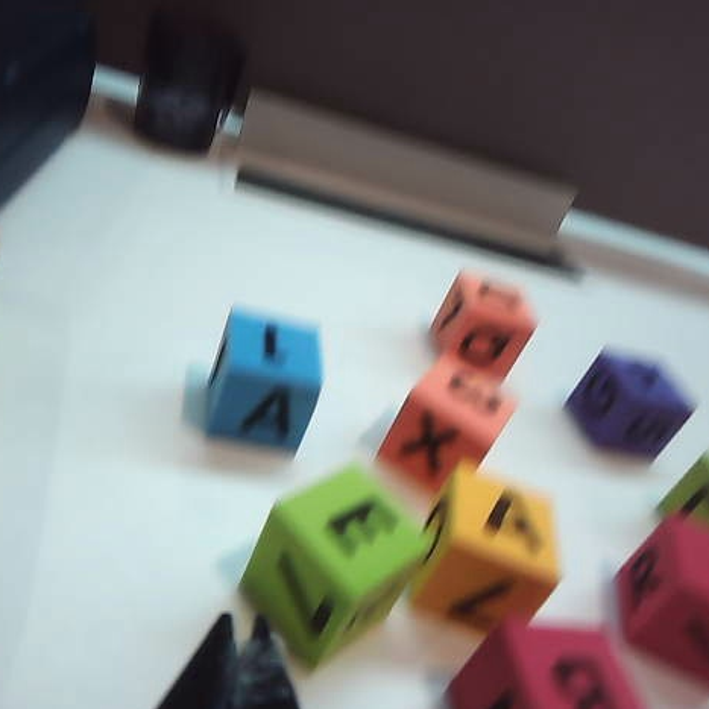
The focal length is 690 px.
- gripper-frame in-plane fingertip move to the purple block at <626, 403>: right by 215 mm / down by 162 mm
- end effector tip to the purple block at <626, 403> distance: 420 mm
